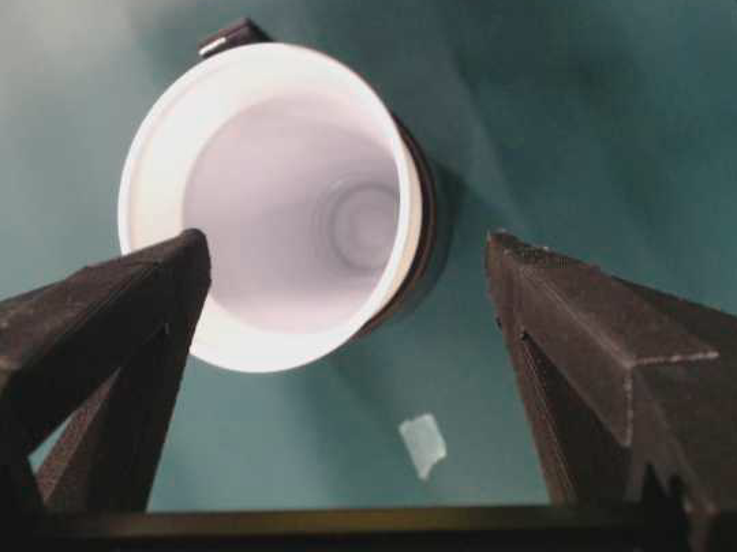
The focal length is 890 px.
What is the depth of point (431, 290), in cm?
29.2
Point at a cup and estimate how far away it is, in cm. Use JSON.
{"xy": [276, 203], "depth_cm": 26.7}
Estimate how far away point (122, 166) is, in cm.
31.5
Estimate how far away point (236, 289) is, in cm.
24.4
